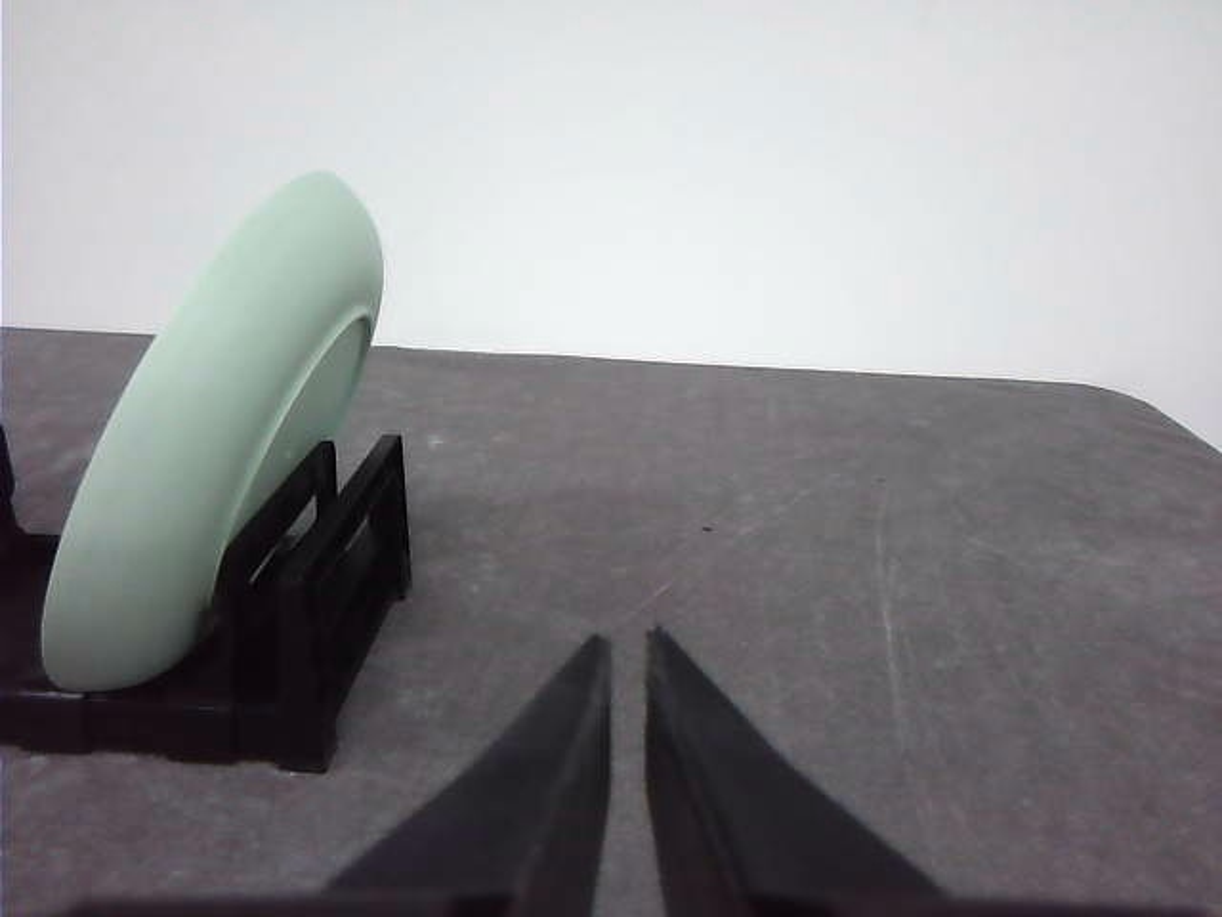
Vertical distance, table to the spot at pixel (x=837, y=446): 0 mm.
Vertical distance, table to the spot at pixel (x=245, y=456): 120 mm.
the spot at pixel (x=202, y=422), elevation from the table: 135 mm.
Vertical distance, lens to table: 231 mm.
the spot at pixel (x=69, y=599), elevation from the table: 90 mm.
